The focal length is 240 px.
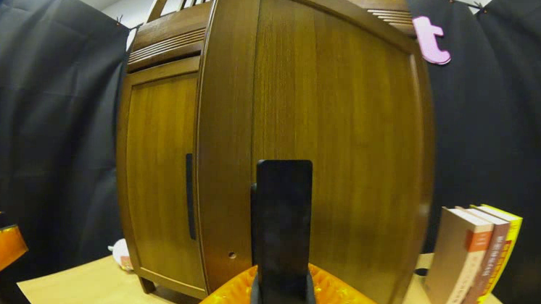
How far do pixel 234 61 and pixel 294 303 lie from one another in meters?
0.19

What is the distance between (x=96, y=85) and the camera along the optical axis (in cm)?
94.8

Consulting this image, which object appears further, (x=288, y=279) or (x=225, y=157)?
(x=225, y=157)

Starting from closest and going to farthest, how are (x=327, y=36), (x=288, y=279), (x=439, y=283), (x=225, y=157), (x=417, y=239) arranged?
1. (x=288, y=279)
2. (x=225, y=157)
3. (x=327, y=36)
4. (x=417, y=239)
5. (x=439, y=283)

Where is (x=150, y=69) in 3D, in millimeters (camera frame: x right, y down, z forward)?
(-252, -196, 412)

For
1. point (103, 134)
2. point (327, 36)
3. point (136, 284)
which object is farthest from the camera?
point (103, 134)

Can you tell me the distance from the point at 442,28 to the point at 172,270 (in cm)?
139.8

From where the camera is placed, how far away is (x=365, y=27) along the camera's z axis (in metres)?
0.23

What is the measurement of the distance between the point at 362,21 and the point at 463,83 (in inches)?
32.62

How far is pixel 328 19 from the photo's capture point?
21.0cm

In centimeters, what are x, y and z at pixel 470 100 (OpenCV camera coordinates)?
(81.1, -24.9, 66.6)

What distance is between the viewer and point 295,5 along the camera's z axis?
19.3cm

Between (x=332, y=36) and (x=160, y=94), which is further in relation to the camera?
(x=160, y=94)

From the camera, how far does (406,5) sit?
27.3 cm

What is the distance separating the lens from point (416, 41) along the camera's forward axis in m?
0.27

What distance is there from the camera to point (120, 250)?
0.54 metres

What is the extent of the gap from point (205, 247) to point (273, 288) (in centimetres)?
6.5

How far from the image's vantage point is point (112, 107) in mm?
1054

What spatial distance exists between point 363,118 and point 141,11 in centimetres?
169.4

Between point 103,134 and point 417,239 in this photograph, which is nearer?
point 417,239

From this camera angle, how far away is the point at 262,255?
114 millimetres

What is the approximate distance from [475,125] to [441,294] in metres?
0.74

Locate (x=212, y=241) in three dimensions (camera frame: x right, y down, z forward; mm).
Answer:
(-43, 74, 155)
